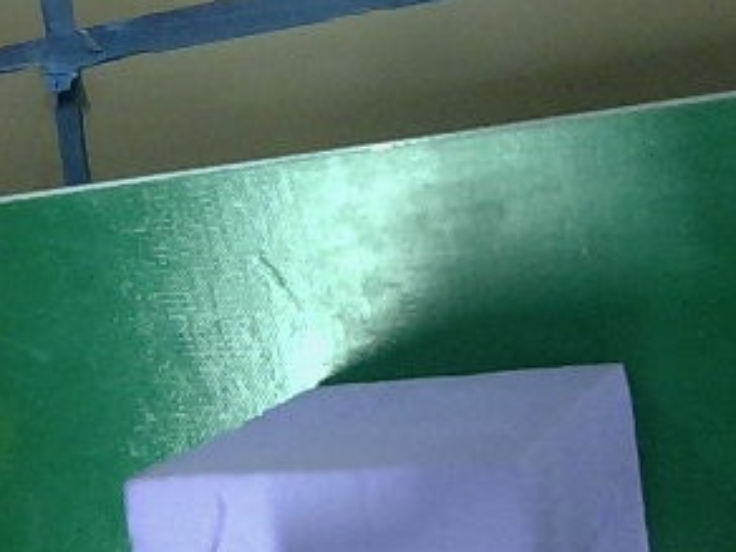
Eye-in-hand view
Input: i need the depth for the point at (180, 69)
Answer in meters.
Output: 0.301
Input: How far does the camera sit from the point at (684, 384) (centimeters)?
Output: 19.2
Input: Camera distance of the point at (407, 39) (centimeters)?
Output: 27.5
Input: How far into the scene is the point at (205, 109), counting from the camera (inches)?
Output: 11.8
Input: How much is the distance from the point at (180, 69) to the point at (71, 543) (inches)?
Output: 4.8
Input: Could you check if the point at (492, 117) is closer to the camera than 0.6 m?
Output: Yes.
